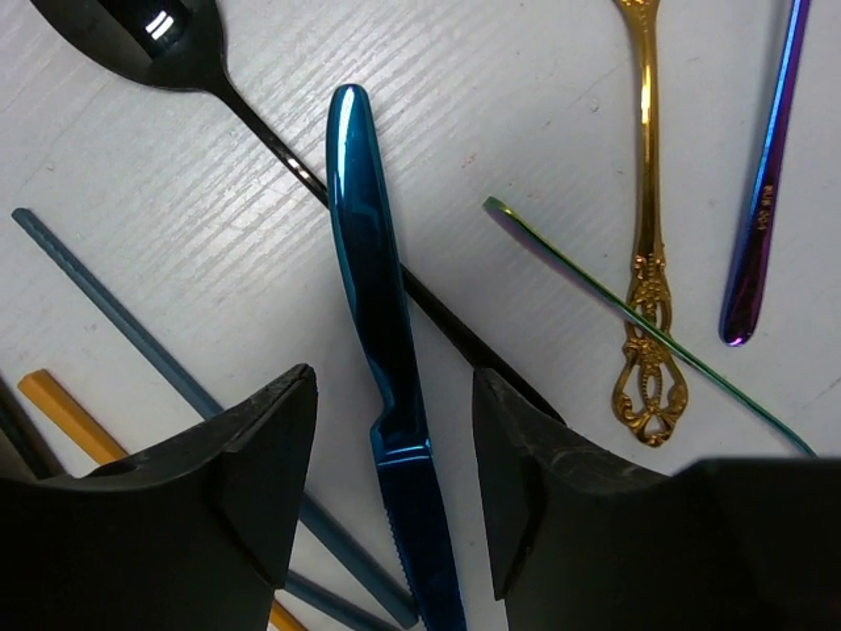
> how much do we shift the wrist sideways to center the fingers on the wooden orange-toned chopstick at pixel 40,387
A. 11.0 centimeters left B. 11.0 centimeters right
A
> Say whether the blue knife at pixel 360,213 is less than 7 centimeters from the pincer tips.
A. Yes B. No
A
